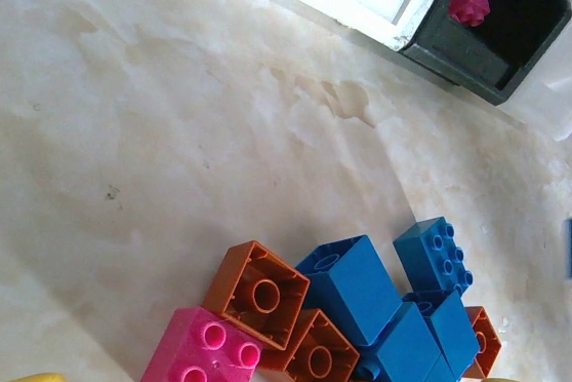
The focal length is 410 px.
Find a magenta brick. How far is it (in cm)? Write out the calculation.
Location: (201, 367)
Edge pixels: (160, 342), (249, 381)
Apparent span = sqrt((249 - 160)^2 + (381 - 342)^2) = 97 px
True span ≈ 3.6 cm
Distance from the camera = focal length * true span / apparent span = 410 * 3.6 / 97 = 15.2 cm
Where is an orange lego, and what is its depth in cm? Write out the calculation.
Location: (256, 292)
Edge pixels: (219, 268), (297, 314)
Apparent span = sqrt((297 - 219)^2 + (314 - 268)^2) = 91 px
True span ≈ 3.6 cm
Distance from the camera = focal length * true span / apparent span = 410 * 3.6 / 91 = 16.2 cm
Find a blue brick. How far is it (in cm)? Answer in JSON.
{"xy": [352, 287], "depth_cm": 17.1}
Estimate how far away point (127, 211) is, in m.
0.15
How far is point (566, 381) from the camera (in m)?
0.36
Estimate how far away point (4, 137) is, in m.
0.13
